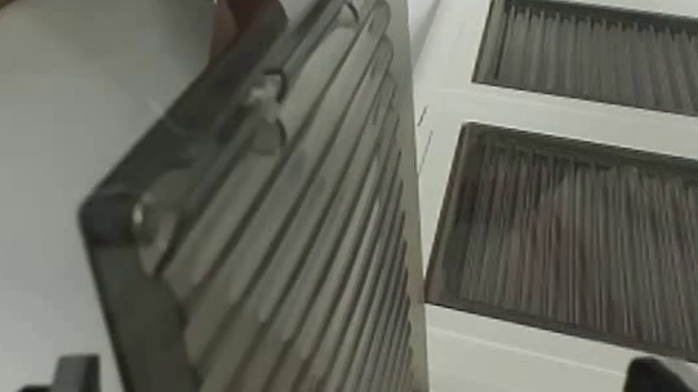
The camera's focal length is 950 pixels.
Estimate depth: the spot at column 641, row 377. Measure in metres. 0.165 m.
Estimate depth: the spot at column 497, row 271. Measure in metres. 0.478 m.
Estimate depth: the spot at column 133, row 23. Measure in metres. 1.552 m.
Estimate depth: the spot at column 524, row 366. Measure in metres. 0.406 m.
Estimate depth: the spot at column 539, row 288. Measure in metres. 0.470 m.
